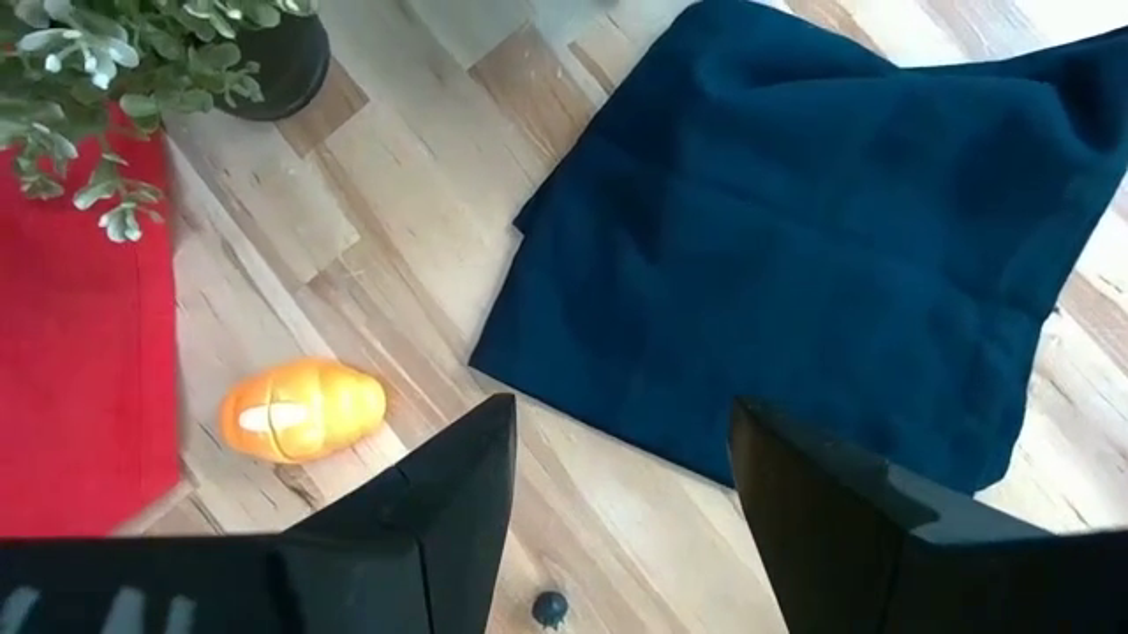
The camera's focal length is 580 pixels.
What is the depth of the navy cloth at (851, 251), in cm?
25.0
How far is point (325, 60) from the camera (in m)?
0.272
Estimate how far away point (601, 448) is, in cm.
25.8
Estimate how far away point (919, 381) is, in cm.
24.6
